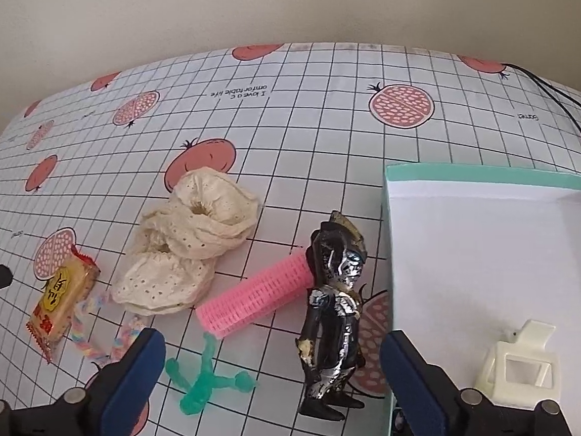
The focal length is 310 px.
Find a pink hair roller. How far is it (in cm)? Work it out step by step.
Pixel: (277, 285)
Edge pixels: (248, 278), (267, 313)
Size in pixels = √((267 - 248)² + (313 - 278)²) = 40 px
True size ≈ 2.4 cm
Depth = focal length · true size / size in pixels = 310 · 2.4 / 40 = 18.6 cm
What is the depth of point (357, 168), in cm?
23.6
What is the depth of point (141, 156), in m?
0.306
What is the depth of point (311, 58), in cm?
32.1
